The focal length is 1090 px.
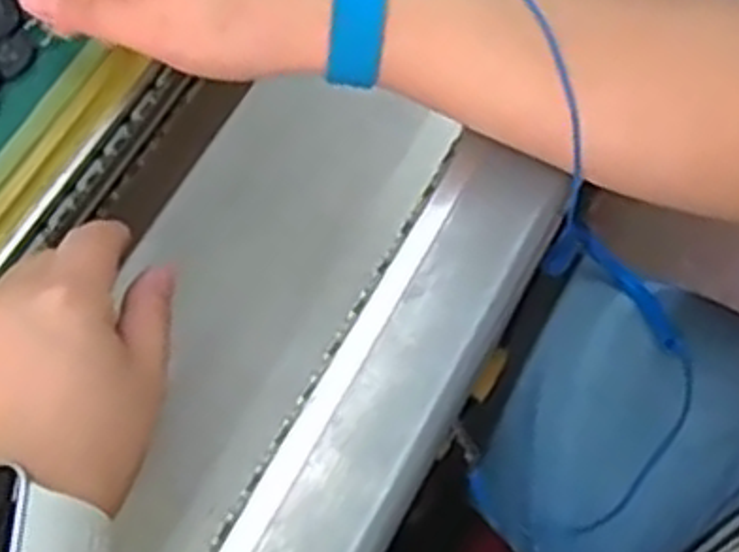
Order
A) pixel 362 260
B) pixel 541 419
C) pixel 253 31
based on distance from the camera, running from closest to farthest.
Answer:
pixel 253 31
pixel 362 260
pixel 541 419

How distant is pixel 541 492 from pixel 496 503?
1.35 inches

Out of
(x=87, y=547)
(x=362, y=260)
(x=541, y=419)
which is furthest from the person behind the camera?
(x=541, y=419)

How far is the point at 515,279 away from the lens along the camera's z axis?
0.410 meters

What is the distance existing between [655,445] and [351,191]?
0.642 ft

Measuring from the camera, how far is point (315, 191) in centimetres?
53.4

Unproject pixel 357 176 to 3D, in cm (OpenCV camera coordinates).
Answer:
(-0.6, -5.0, 53.6)

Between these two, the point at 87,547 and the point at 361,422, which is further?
the point at 361,422

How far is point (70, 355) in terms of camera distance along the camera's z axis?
0.329m

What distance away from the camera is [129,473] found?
333mm

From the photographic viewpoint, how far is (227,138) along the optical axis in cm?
52.7

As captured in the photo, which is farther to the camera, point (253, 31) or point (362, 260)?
point (362, 260)

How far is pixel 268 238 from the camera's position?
1.729ft

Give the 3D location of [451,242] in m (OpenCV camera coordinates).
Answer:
(0.031, -0.013, 0.411)

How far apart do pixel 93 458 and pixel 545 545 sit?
1.042ft

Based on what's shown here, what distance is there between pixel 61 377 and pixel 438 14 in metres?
0.178

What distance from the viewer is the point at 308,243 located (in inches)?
20.88

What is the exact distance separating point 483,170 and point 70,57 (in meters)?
0.172

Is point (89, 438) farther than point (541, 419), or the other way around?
point (541, 419)

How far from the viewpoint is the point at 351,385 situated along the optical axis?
0.391 m

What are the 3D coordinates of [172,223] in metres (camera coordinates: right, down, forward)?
(-0.094, -0.025, 0.513)

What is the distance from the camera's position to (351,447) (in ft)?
1.249

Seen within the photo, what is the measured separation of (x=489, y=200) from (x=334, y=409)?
0.330 ft
